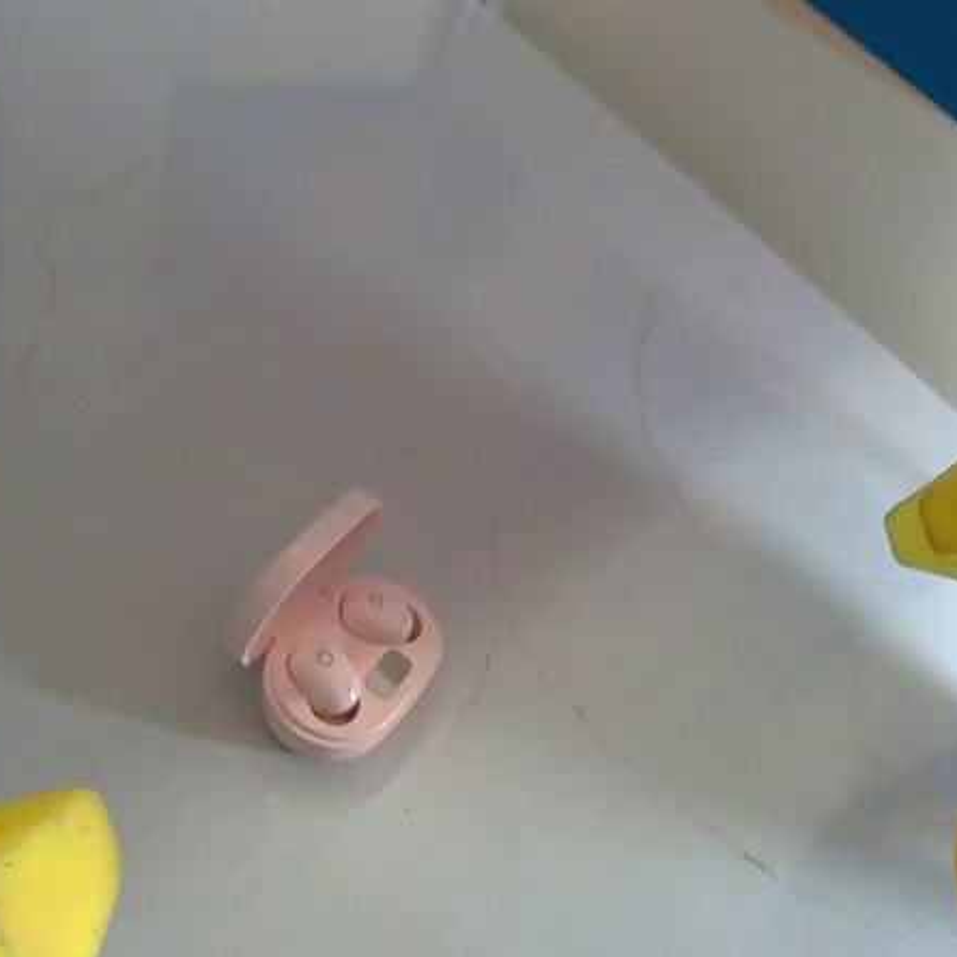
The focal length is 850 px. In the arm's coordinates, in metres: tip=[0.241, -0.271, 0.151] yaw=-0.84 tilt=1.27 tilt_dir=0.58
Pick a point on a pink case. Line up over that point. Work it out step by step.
Pink case: pixel (321, 560)
Spot straight below the gripper: below the image
Gap right in the image ≈ -0.017 m
Gap up in the image ≈ 0.113 m
Image right, in the arm's axes = (cos(yaw), sin(yaw)) = (cos(-0.84), sin(-0.84)) = (0.667, -0.745)
Image up, in the arm's axes = (-sin(yaw), cos(yaw)) = (0.745, 0.667)
Move = gap right * image right + gap up * image up = -0.017 * (0.667, -0.745) + 0.113 * (0.745, 0.667) = (0.073, 0.088) m
New position = tip + move = (0.241, -0.271) + (0.073, 0.088) = (0.314, -0.183) m
Length of the move = sqrt(0.073^2 + 0.088^2) = 0.114 m
Lined up already (within 0.02 m)? 0.114 >= 0.02, so no
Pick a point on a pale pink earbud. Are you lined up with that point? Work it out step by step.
Pale pink earbud: pixel (375, 613)
Spot straight below the gripper: below the image
Gap right in the image ≈ 0.003 m
Gap up in the image ≈ 0.110 m
Image right, in the arm's axes = (cos(yaw), sin(yaw)) = (cos(-0.84), sin(-0.84)) = (0.667, -0.745)
Image up, in the arm's axes = (-sin(yaw), cos(yaw)) = (0.745, 0.667)
Move = gap right * image right + gap up * image up = 0.003 * (0.667, -0.745) + 0.110 * (0.745, 0.667) = (0.084, 0.071) m
New position = tip + move = (0.241, -0.271) + (0.084, 0.071) = (0.325, -0.200) m
Length of the move = sqrt(0.084^2 + 0.071^2) = 0.110 m
Lined up (within 0.02 m)? 0.110 >= 0.02, so no
